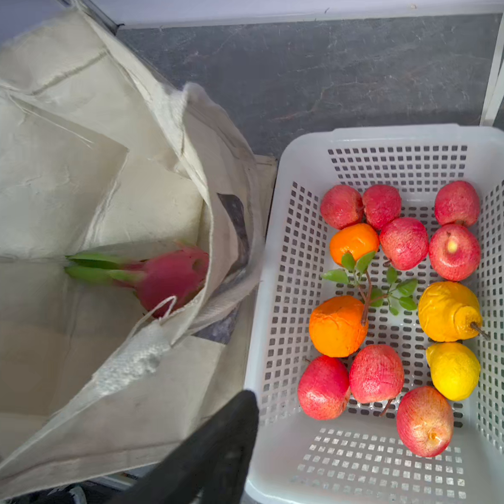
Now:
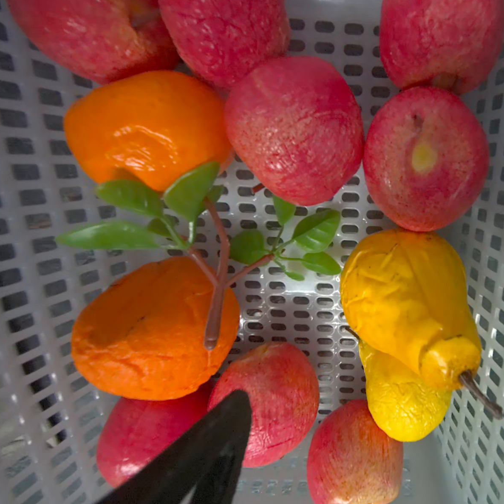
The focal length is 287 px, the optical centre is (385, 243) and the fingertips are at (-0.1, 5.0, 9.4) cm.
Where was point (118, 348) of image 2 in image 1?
[333, 315]
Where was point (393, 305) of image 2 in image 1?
[442, 303]
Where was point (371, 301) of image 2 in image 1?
[433, 305]
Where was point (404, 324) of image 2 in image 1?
[447, 308]
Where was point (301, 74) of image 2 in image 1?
[408, 221]
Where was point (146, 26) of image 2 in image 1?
[358, 211]
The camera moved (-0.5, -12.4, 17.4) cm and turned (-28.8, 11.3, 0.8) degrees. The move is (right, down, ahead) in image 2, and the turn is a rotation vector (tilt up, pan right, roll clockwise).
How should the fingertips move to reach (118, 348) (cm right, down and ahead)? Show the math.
Match in image 1: (333, 315)
Lens distortion: small
Without the rotation = (333, 315) rotated by (28.8, -11.3, -0.8) degrees = (270, 168)
Shift in y = 168 - 348 = -180 px
Pixels from centre = 168 - 243 = -75 px
Depth = (focal length · move down - pixels from centre · move ahead) / shift = (287 · (-12.4) - (-75) · 17.4) / (-180) = (-3558.8 - (-1305)) / (-180) = -2253.8 / (-180) = 12.5 cm
Right of the camera ≈ -11.7 cm
Down from the camera ≈ 4.4 cm
From the fingertips = (right, down, depth) - fingertips = (-11.7, 4.4, 12.5) - (-0.1, 5.0, 9.4) = (-11.6, -0.6, 3.1) cm
If I closed now, would that point be between the fingertips? no
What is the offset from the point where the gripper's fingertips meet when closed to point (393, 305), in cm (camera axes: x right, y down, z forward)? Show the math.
Match in image 1: (442, 303)
Lens distortion: small
Without the rotation = (442, 303) rotated by (28.8, -11.3, -0.8) degrees = (384, 155)
Shift in y = 155 - 305 = -150 px
Pixels from centre = 155 - 243 = -88 px
Depth = (focal length · move down - pixels from centre · move ahead) / shift = (287 · (-12.4) - (-88) · 17.4) / (-150) = (-3558.8 - (-1531.2)) / (-150) = -2027.6 / (-150) = 13.5 cm
Right of the camera ≈ 0.4 cm
Down from the camera ≈ 2.7 cm
From the fingertips = (right, down, depth) - fingertips = (0.4, 2.7, 13.5) - (-0.1, 5.0, 9.4) = (0.5, -2.3, 4.1) cm
If I closed now, would that point be between the fingertips? no
